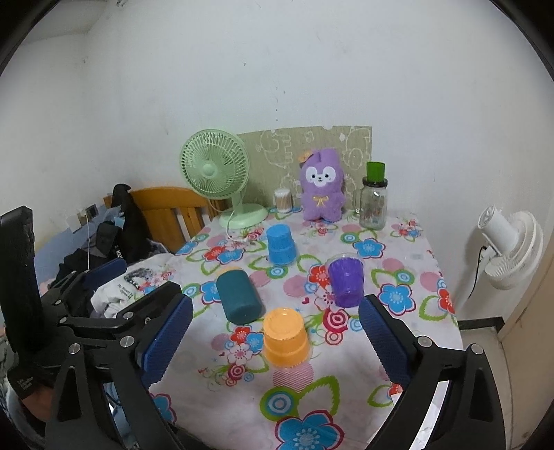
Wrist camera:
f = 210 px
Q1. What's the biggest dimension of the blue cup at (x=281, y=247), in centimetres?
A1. About 9.3 cm.

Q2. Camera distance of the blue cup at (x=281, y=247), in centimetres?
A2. 46.2 cm or so.

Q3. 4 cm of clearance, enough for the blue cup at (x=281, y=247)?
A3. No

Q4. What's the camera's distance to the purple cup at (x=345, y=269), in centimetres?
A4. Depth: 35.5 cm.

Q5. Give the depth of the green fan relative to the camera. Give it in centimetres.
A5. I'd say 53.3 cm.

